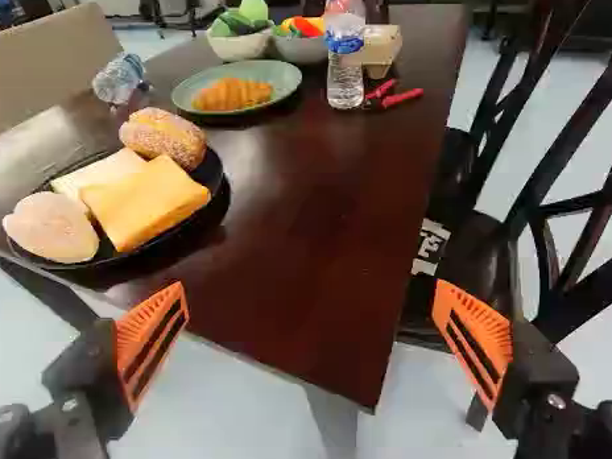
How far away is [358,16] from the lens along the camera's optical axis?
44.2 centimetres

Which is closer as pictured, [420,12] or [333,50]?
[333,50]

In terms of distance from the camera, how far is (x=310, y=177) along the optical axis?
16.12 inches

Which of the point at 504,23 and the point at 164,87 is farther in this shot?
the point at 504,23

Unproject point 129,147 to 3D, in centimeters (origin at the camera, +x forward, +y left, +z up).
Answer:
(43.6, 24.4, 11.5)

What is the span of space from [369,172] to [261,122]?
23.1cm

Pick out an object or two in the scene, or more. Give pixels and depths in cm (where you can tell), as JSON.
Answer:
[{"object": "worktop", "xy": [297, 216], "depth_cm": 35.7}, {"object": "upright water bottle", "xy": [346, 63]}, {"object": "croissant", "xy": [230, 95], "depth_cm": 54.8}, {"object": "laden black plate", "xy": [219, 183], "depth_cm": 39.4}]

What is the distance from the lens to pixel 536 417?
99 mm

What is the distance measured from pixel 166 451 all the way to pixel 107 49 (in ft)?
3.601

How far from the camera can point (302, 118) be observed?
1.738 feet

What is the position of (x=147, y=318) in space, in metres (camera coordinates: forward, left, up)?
(0.145, 0.073, -0.041)

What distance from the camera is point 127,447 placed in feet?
2.617

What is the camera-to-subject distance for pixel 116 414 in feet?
0.387

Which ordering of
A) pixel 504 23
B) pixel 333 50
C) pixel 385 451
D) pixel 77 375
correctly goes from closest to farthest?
pixel 77 375 → pixel 333 50 → pixel 385 451 → pixel 504 23

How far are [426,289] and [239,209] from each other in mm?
416

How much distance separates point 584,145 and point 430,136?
1.711 m

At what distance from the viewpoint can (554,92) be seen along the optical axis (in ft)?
6.631

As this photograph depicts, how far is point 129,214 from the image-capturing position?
13.19 inches
